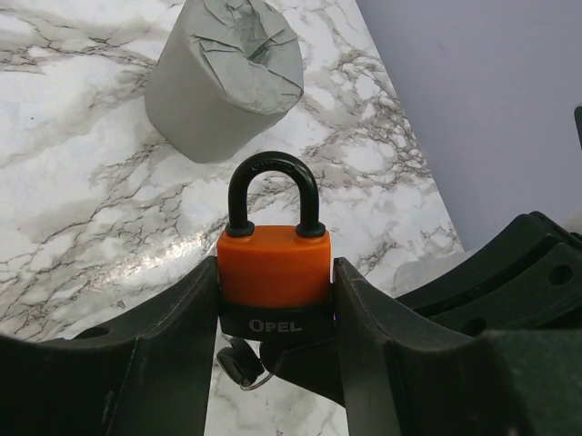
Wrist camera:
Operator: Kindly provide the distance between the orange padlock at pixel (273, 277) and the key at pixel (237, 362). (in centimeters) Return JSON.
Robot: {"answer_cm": 6.5}
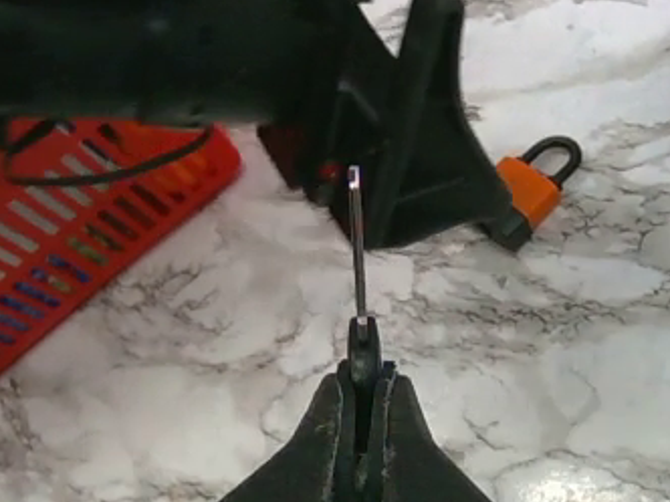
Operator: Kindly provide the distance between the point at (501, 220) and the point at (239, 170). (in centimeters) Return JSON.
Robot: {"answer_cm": 22.8}
